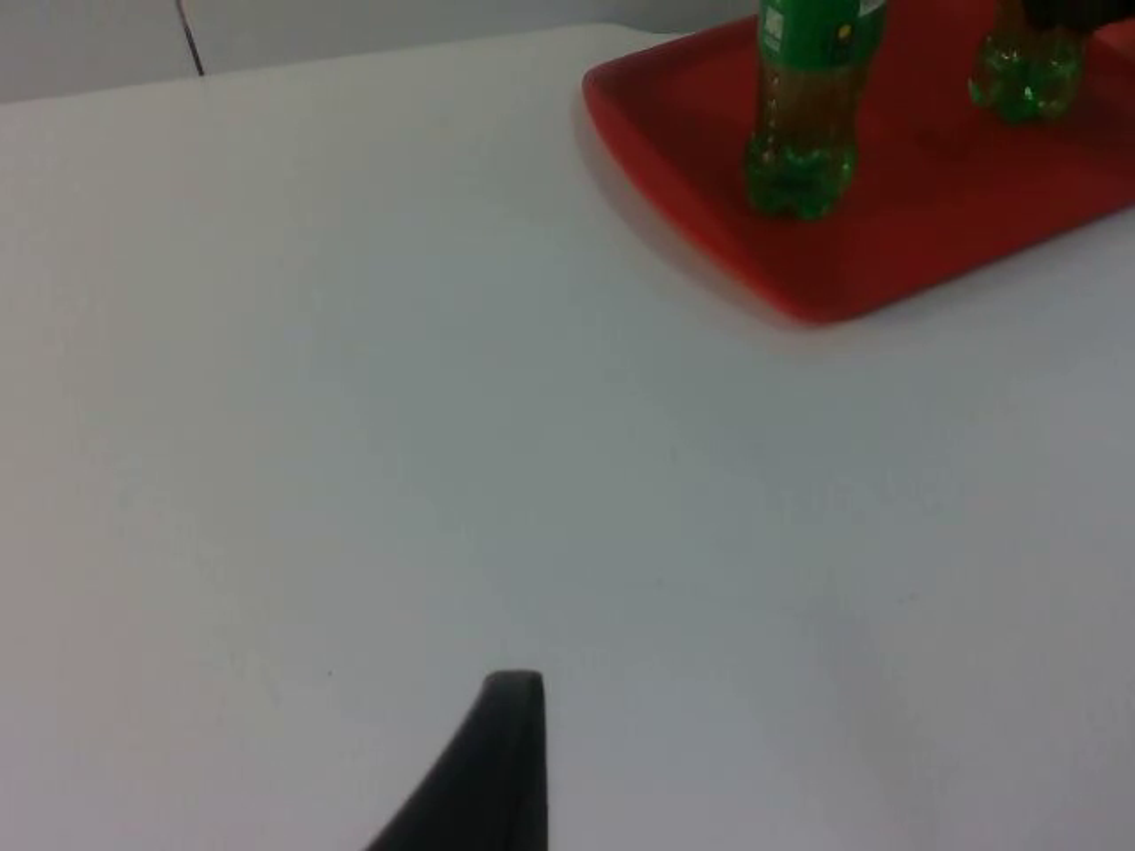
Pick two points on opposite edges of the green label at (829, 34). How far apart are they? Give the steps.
Real span: about 5.8 cm
Opposite edges: (761, 34), (882, 34)
Span in pixels = 882 - 761 = 121 px
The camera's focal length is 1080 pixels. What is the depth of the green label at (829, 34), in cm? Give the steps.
Depth = focal length * real span / span in pixels = 1080 * 5.8 / 121 = 51.8 cm
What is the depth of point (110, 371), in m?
0.554
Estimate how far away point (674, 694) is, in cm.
43.3
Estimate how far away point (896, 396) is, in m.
0.529
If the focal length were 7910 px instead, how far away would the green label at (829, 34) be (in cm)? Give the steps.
Depth = focal length * real span / span in pixels = 7910 * 5.8 / 121 = 379.2 cm
